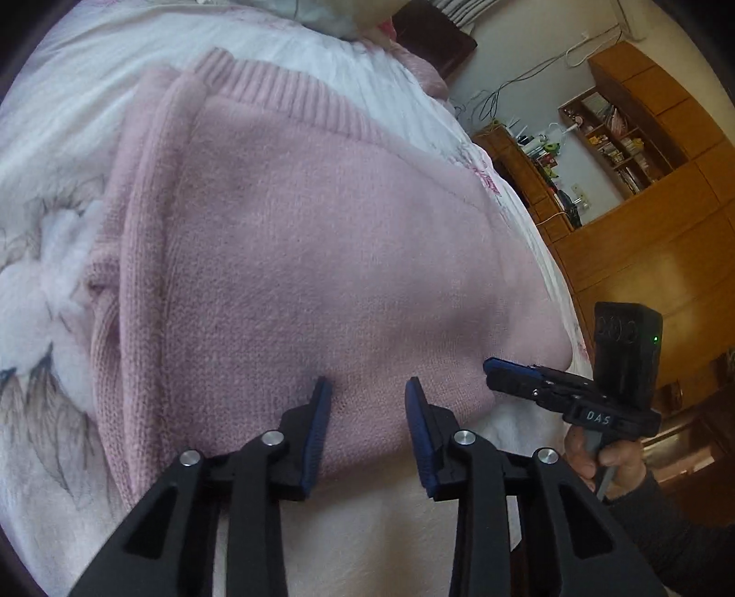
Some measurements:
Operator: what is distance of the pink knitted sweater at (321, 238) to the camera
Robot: about 13.9 centimetres
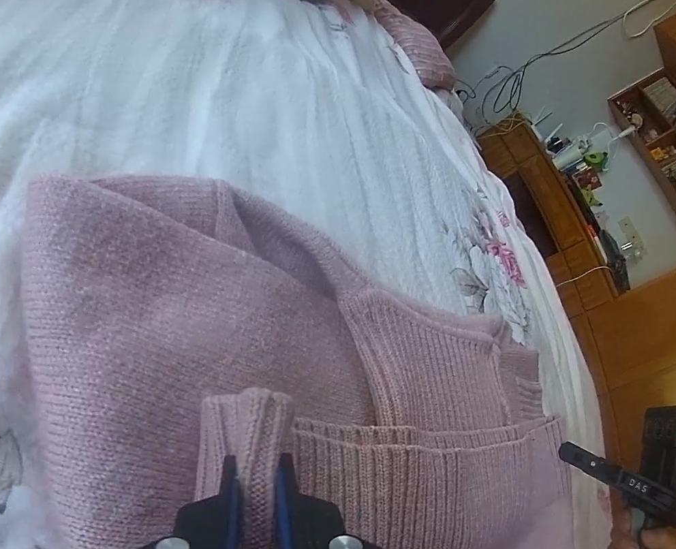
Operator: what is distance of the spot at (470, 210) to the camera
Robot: about 55.6 centimetres
